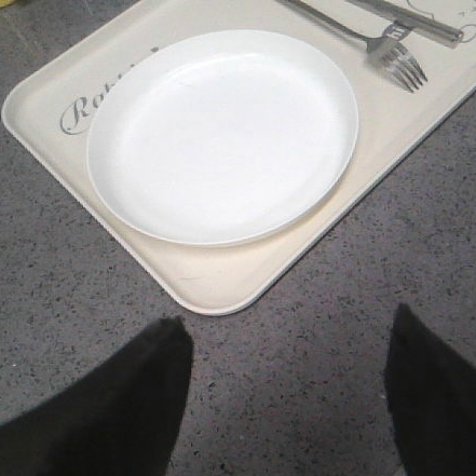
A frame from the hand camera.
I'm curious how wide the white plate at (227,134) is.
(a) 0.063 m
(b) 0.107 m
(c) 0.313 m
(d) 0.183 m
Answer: (d)
